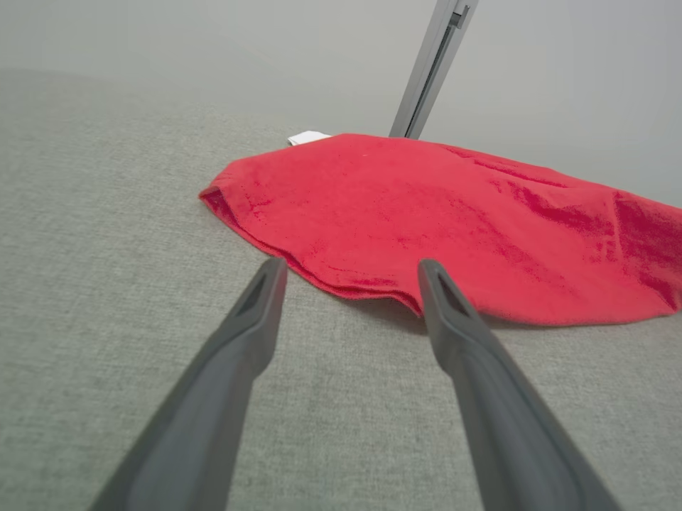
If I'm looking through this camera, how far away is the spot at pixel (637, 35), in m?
0.54m.
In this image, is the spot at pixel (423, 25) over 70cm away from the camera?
Nope.
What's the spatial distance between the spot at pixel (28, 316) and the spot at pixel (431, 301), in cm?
16cm.
